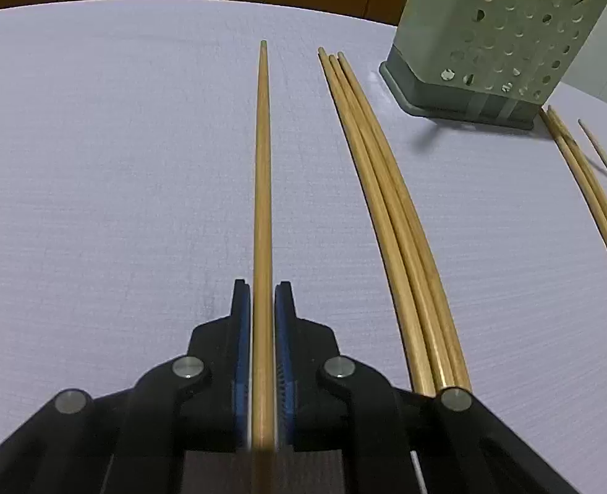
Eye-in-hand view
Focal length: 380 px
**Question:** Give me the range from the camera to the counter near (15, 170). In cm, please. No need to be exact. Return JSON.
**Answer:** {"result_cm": 14}

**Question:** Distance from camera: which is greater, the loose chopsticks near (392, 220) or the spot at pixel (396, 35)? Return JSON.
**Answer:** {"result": "spot at pixel (396, 35)"}

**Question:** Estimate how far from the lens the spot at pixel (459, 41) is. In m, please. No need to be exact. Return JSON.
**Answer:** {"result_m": 0.18}

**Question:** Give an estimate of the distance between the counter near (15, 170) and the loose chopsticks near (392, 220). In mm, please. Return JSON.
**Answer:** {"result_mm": 184}

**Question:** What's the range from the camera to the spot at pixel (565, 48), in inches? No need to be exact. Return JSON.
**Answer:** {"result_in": 8}

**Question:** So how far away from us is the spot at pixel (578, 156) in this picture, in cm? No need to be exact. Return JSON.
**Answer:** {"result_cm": 25}

